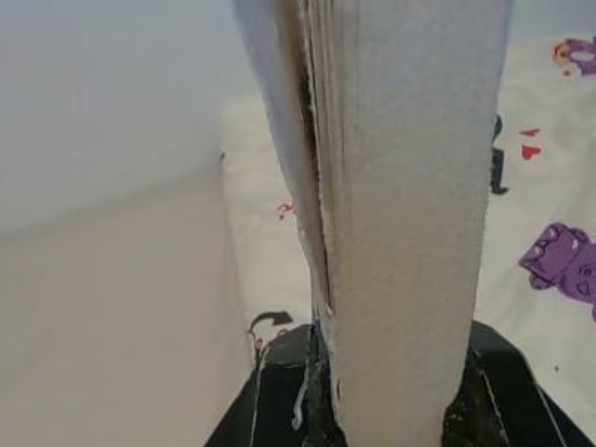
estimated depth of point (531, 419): 6.2 centimetres
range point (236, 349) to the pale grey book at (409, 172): 54.9 centimetres
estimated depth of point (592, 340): 45.4 centimetres
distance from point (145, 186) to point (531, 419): 83.7 centimetres
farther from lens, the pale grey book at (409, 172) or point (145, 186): point (145, 186)
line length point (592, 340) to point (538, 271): 8.4 centimetres
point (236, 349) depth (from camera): 58.7 centimetres
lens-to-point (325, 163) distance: 5.9 centimetres
